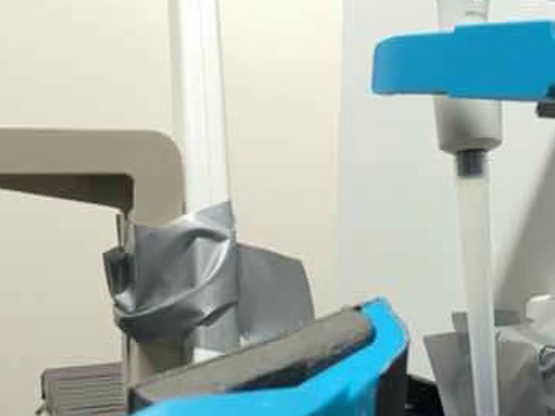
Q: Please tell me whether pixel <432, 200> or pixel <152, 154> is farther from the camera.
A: Pixel <432, 200>, it's more distant.
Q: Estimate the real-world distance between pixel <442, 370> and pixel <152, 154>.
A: roughly 0.310 m
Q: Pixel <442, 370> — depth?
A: Roughly 0.517 m.
